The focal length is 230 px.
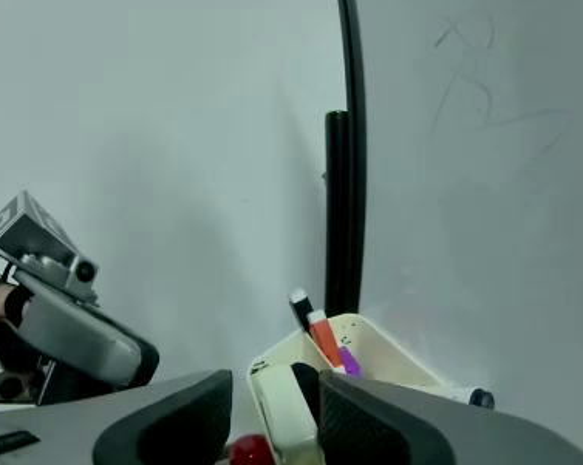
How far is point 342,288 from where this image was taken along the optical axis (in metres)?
0.197

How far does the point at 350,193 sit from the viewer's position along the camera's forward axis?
180 millimetres

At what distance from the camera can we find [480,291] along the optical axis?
0.094 m

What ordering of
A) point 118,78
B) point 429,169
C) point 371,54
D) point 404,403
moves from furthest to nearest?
1. point 118,78
2. point 371,54
3. point 429,169
4. point 404,403

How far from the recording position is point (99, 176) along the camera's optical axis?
0.460m

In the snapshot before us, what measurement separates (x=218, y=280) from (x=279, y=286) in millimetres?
192

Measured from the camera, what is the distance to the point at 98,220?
47.1 cm

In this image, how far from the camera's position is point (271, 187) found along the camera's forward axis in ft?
2.154

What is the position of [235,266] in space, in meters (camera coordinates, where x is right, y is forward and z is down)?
(-0.158, 0.647, 0.096)

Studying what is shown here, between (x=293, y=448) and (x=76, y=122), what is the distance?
71.7cm

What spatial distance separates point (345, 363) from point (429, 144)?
161mm

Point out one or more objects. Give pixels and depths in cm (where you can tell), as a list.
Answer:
- eraser (291,444): 8.9 cm
- cream plastic tray (399,360): 14.3 cm
- smooth whiteboard (525,172)

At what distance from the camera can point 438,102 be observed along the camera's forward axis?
105mm

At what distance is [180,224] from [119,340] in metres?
0.527

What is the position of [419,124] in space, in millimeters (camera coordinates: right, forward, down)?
(72, 119, -62)

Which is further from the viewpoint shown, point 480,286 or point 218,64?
point 218,64

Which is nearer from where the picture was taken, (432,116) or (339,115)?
(432,116)

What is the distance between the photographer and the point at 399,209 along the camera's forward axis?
0.466 feet
